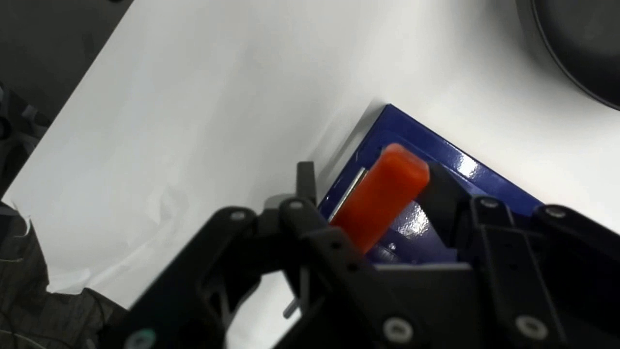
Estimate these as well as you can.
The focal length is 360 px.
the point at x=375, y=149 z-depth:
302 mm.
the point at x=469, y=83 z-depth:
308 mm.
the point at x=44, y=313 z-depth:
1447 mm.
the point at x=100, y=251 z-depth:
349 mm.
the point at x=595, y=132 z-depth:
308 mm.
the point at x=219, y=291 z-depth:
96 mm.
